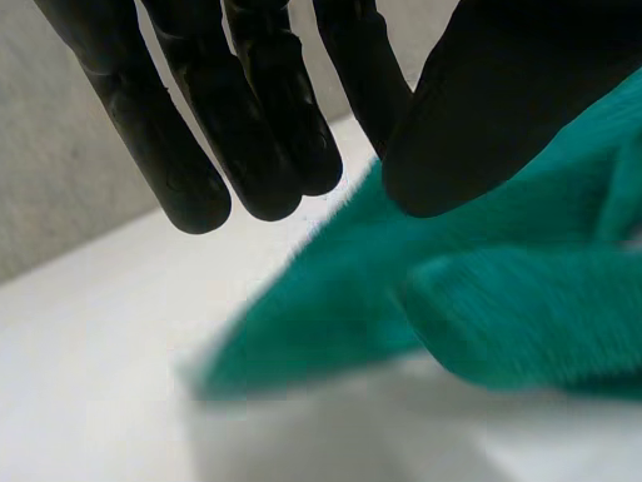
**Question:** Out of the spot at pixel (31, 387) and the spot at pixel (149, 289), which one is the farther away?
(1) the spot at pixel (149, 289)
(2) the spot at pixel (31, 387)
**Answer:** 1

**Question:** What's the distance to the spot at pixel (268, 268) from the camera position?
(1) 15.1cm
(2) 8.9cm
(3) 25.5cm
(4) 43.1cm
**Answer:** 4

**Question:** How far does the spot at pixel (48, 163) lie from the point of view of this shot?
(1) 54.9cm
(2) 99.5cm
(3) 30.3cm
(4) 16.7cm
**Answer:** 1

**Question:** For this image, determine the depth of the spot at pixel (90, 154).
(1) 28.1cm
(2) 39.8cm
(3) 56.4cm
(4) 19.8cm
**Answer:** 3

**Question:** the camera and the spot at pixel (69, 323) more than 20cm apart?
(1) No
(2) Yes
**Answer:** 2

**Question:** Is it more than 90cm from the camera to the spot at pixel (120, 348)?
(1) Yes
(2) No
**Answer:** 2

